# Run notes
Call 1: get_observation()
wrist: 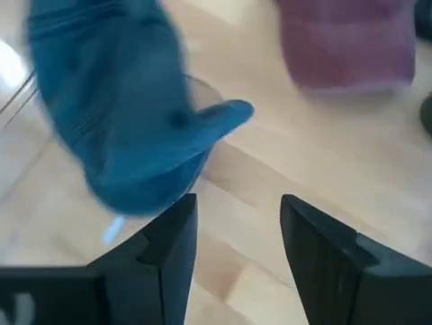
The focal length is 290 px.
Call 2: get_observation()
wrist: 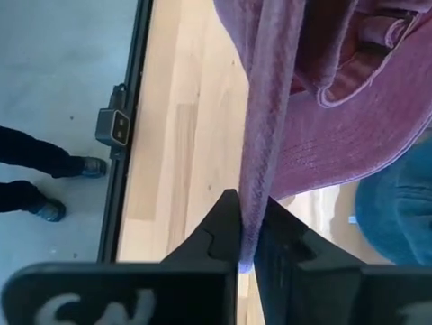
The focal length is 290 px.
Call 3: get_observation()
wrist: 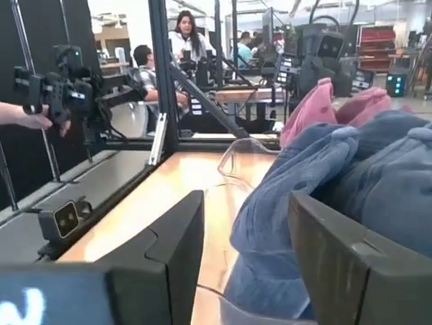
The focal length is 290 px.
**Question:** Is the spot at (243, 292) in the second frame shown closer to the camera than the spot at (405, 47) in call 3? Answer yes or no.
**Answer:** Yes

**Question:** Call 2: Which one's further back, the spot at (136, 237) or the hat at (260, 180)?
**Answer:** The spot at (136, 237)

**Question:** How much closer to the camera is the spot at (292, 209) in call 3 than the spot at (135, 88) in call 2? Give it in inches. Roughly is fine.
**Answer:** 15 in

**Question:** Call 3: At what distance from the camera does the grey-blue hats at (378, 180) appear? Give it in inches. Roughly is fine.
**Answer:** 7 in

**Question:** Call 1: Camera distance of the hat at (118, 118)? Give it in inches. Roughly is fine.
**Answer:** 6 in

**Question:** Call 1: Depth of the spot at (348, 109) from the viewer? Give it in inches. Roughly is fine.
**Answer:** 13 in

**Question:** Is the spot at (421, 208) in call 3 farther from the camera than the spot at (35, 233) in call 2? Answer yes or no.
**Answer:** No

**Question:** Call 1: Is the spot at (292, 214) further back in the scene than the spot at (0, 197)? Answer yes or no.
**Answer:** No

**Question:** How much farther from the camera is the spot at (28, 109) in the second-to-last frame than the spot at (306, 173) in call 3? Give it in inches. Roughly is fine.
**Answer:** 50 in

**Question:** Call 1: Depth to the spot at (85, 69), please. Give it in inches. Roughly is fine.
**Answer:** 7 in

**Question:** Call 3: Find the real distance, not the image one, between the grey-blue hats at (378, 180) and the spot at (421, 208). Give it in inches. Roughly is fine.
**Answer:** 1 in

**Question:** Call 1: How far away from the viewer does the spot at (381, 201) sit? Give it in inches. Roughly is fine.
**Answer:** 12 in

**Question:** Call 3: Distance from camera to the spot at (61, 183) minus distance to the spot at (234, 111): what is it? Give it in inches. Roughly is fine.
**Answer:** 29 in

